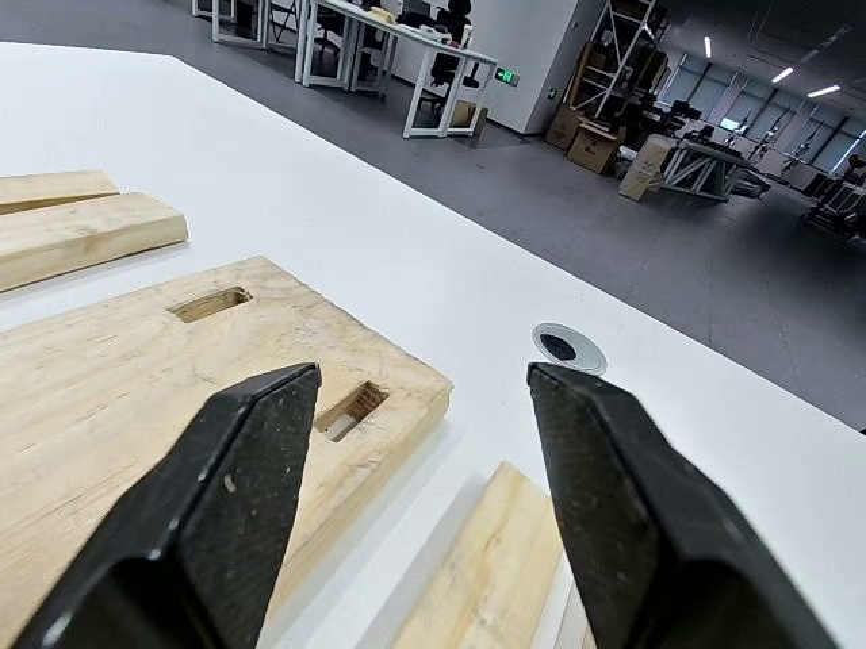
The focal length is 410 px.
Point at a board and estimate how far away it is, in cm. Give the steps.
Location: (482, 601)
Edge pixels: (448, 553), (542, 609)
Size in the image = sqrt((542 - 448)**2 + (609 - 553)**2) = 109 px
True size ~ 3.6 cm
Distance = focal length * true size / size in the image = 410 * 3.6 / 109 = 13.5 cm
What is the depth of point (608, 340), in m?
0.34
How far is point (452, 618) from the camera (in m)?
0.13
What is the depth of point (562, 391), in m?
0.08
